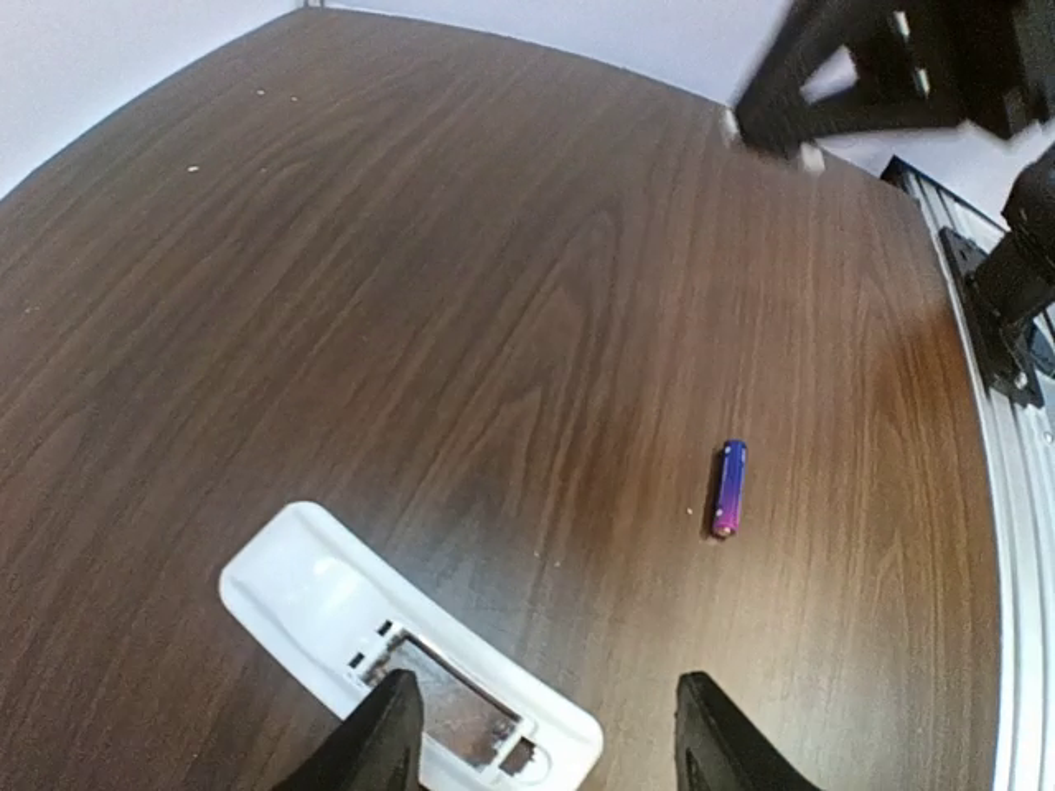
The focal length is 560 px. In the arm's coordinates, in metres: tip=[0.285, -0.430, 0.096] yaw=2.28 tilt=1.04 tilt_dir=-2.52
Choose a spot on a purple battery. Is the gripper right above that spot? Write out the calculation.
Purple battery: pixel (734, 454)
Spot straight below the gripper: (514, 718)
Error right in the picture ≈ 0.095 m
Error up in the picture ≈ 0.107 m
Picture right, in the arm's axes = (cos(yaw), sin(yaw)) = (cos(2.28), sin(2.28)) = (-0.651, 0.759)
Picture up, in the arm's axes = (-sin(yaw), cos(yaw)) = (-0.759, -0.651)
Move = error right × picture right + error up × picture up = 0.095 × (-0.651, 0.759) + 0.107 × (-0.759, -0.651) = (-0.143, 0.002) m
Target = tip + move = (0.285, -0.430) + (-0.143, 0.002) = (0.142, -0.428) m
Length of the move = √((-0.143)² + 0.002²) = 0.143 m
Lined up (within 0.02 m)? 0.143 ≥ 0.02, so no
